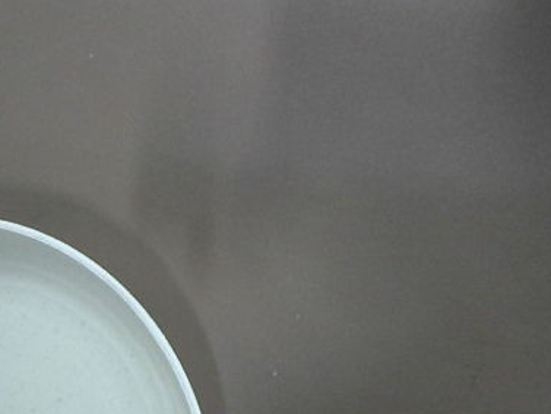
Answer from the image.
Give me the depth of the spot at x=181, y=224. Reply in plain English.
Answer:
The camera is 26.8cm from the spot at x=181, y=224.
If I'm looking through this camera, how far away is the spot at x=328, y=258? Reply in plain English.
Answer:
Somewhere near 26.1cm.
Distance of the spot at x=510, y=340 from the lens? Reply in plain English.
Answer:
Depth: 25.3cm.
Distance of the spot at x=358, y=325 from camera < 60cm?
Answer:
yes
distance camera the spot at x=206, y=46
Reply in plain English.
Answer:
Depth: 26.7cm.
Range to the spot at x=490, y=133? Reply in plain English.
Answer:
Its depth is about 25.4cm.
